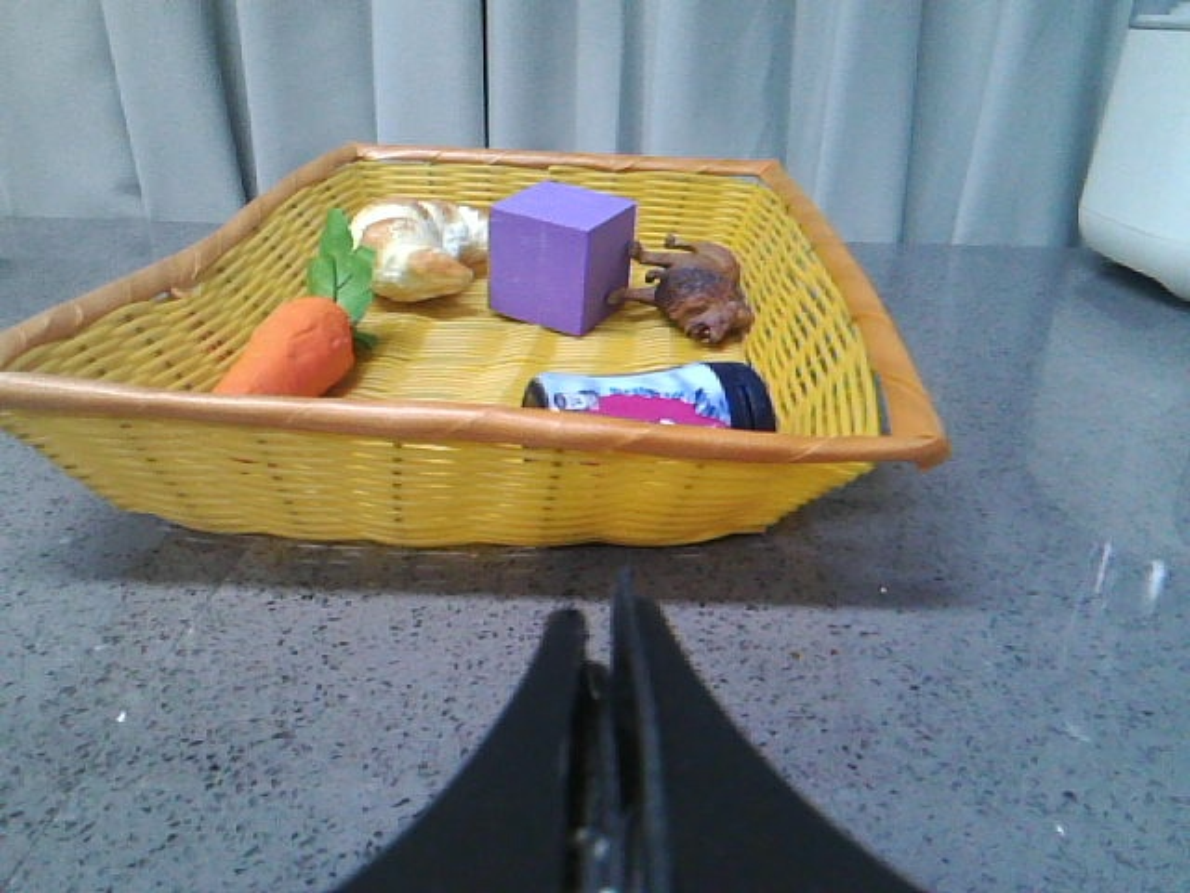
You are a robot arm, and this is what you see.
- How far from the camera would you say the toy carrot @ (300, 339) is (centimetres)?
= 38.3
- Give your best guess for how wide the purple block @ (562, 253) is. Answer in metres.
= 0.080
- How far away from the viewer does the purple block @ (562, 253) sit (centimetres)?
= 46.7
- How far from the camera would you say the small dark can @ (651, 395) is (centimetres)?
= 29.8
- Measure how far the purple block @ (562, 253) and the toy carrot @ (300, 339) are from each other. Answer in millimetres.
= 145
